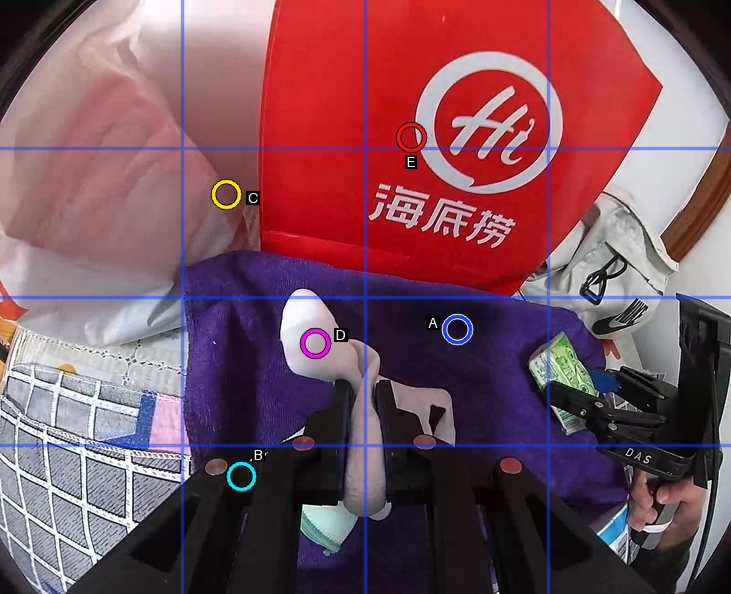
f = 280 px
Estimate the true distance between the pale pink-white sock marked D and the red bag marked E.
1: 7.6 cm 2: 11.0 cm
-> 2
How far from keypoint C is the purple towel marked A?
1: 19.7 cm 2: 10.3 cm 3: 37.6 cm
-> 1
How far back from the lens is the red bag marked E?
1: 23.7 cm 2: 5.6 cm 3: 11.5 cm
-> 3
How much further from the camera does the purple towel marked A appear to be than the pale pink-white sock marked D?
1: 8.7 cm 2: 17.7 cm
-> 1
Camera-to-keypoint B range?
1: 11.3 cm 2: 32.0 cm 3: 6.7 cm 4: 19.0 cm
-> 3
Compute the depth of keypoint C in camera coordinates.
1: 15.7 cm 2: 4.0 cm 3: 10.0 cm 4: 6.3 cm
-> 1
